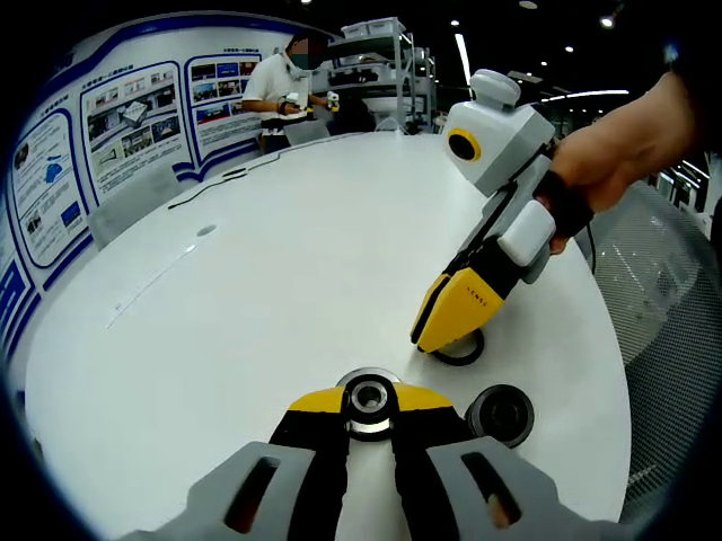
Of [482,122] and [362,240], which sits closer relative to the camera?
[482,122]

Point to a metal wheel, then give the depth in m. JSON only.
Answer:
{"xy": [368, 382], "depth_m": 0.123}

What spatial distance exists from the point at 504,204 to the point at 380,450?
7.00 inches

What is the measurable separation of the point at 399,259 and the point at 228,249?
0.23m

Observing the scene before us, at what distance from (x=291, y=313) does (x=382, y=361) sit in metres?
0.09

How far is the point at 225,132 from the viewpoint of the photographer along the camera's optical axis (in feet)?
5.56

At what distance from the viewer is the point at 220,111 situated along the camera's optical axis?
1.53 meters

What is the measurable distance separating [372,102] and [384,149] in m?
1.83

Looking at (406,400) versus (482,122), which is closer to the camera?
(406,400)

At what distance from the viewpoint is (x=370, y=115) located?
209.3cm

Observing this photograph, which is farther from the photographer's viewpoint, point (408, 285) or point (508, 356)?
point (408, 285)

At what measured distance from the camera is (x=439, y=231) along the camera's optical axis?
28.8 centimetres

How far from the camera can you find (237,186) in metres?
0.57

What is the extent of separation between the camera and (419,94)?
2.52 meters

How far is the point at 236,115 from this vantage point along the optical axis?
1.71m

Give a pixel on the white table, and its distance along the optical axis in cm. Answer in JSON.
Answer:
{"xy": [283, 248], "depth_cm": 27.8}

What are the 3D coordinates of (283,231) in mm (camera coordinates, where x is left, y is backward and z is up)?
(114, -314, 62)

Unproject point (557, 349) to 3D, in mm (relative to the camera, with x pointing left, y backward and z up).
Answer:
(-156, -140, -60)

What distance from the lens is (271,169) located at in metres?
0.69

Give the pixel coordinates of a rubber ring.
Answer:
(460, 353)
